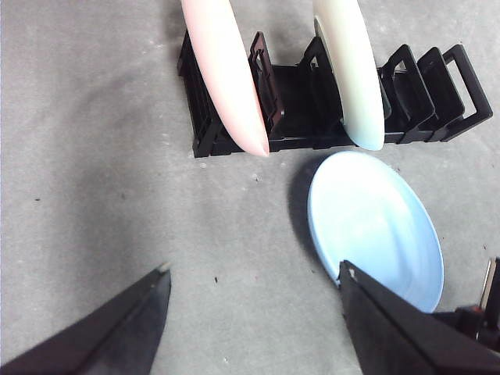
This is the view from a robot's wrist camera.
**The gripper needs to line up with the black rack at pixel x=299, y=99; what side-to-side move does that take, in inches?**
right: 2.2 inches

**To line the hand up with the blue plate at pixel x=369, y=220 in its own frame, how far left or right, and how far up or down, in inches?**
right: 5.6 inches, down: 4.9 inches

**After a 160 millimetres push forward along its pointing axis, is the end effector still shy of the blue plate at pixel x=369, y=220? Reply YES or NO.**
YES

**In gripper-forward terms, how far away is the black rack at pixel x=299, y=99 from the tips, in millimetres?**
370 millimetres

